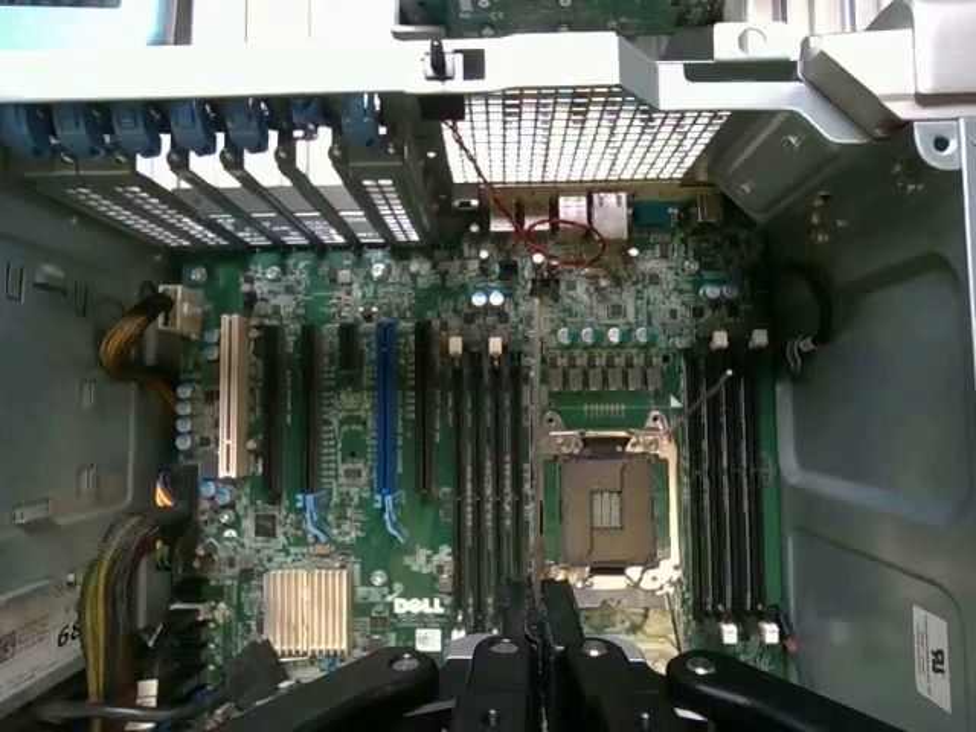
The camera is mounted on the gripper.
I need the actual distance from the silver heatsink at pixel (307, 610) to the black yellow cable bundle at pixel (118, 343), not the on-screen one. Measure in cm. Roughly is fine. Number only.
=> 16
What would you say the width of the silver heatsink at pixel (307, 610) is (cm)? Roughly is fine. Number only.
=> 4
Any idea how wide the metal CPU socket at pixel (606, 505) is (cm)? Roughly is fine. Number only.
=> 5
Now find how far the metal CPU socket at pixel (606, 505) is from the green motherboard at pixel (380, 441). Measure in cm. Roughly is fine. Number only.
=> 12
